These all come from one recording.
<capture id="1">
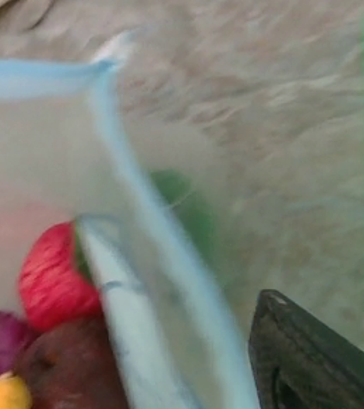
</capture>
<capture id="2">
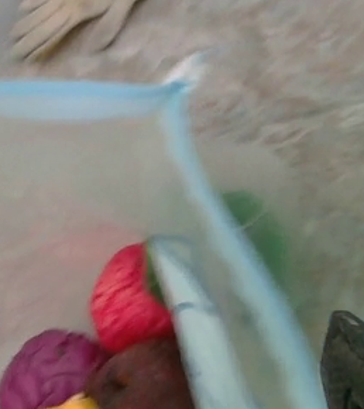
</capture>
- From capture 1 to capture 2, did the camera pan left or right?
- Left.
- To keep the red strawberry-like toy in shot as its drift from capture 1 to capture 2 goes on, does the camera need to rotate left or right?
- Right.
